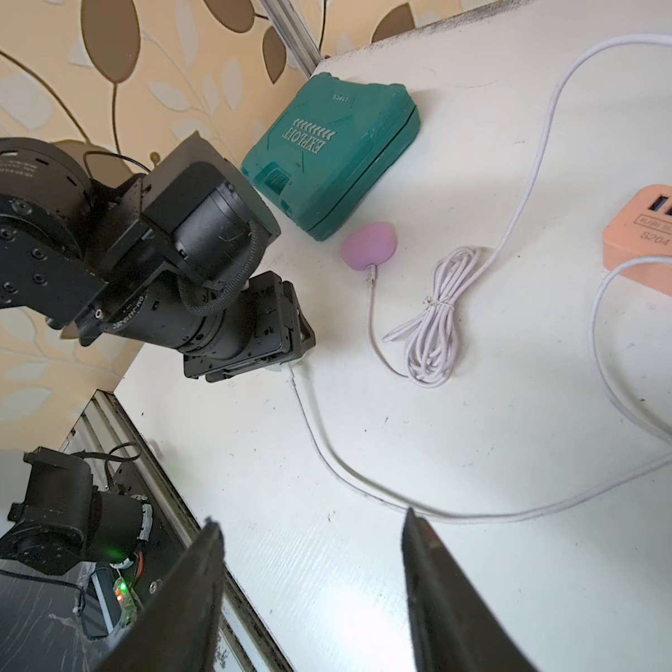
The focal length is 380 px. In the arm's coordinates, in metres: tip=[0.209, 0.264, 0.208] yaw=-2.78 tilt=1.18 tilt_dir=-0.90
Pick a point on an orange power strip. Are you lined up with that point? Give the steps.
Orange power strip: at (669, 233)
Where the gripper would land if lowered vertically: (500, 587)
Offset right in the picture ≈ 0.148 m
Offset up in the picture ≈ 0.164 m
Picture right, in the arm's axes = (cos(yaw), sin(yaw)) = (cos(-2.78), sin(-2.78)) = (-0.935, -0.354)
Picture up, in the arm's axes = (-sin(yaw), cos(yaw)) = (0.354, -0.935)
Move = offset right · picture right + offset up · picture up = 0.148 · (-0.935, -0.354) + 0.164 · (0.354, -0.935) = (-0.080, -0.206) m
Target = tip + move = (0.209, 0.264) + (-0.080, -0.206) = (0.129, 0.058) m
Distance to move = √((-0.080)² + (-0.206)²) = 0.221 m
Lined up (within 0.02 m)? 0.221 ≥ 0.02, so no
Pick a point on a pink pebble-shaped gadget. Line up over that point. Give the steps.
Pink pebble-shaped gadget: at (369, 248)
Where the gripper would land if lowered vertically: (500, 587)
Offset right in the picture ≈ -0.056 m
Offset up in the picture ≈ 0.298 m
Picture right, in the arm's axes = (cos(yaw), sin(yaw)) = (cos(-2.78), sin(-2.78)) = (-0.935, -0.354)
Picture up, in the arm's axes = (-sin(yaw), cos(yaw)) = (0.354, -0.935)
Move = offset right · picture right + offset up · picture up = -0.056 · (-0.935, -0.354) + 0.298 · (0.354, -0.935) = (0.158, -0.259) m
Target = tip + move = (0.209, 0.264) + (0.158, -0.259) = (0.367, 0.005) m
Distance to move = √(0.158² + (-0.259)²) = 0.303 m
Lined up to begin with (within 0.02 m)? 0.303 ≥ 0.02, so no
